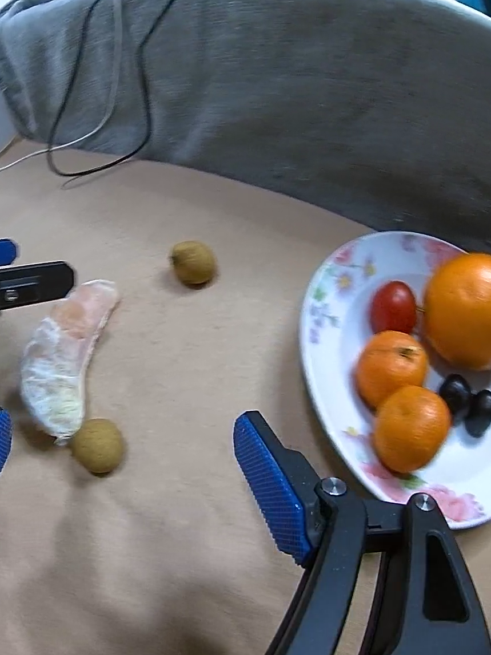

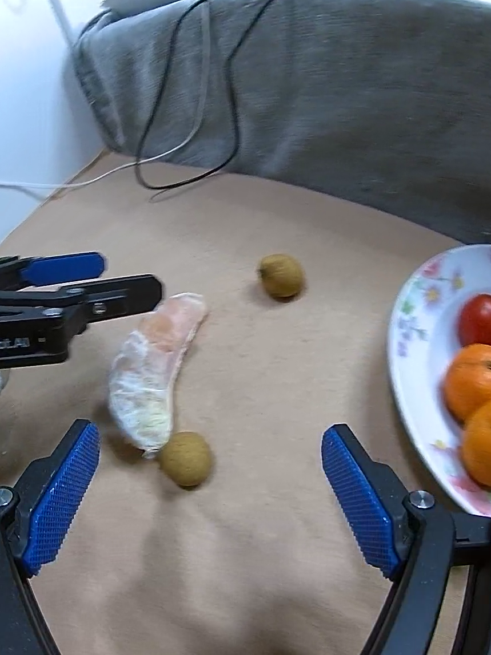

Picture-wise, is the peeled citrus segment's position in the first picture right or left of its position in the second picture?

Left

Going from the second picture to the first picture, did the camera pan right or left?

Right

